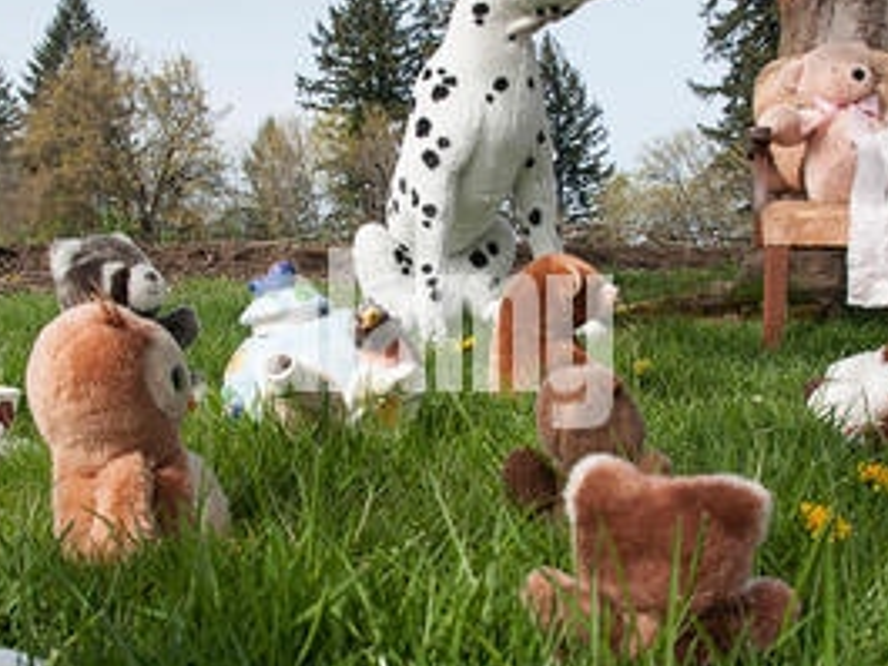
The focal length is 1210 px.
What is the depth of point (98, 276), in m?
1.212
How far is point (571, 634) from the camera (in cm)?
86.3
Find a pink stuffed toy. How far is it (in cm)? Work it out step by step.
Pixel: (826, 115)
Edge pixels: (819, 199), (836, 45)
Span in the image = sqrt((836 - 819)**2 + (199 - 45)**2) = 155 px
Real span ~ 32.3 cm
Distance = focal length * real span / span in the image = 1210 * 32.3 / 155 = 252.1 cm
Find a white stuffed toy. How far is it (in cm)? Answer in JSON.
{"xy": [484, 132], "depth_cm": 196.7}
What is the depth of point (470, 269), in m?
2.120
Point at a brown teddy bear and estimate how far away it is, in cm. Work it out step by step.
Pixel: (648, 553)
Edge pixels: (527, 577), (792, 590)
Span in the image = sqrt((792 - 527)**2 + (590 - 577)**2) = 265 px
Real span ~ 18.1 cm
Distance = focal length * real span / span in the image = 1210 * 18.1 / 265 = 82.6 cm
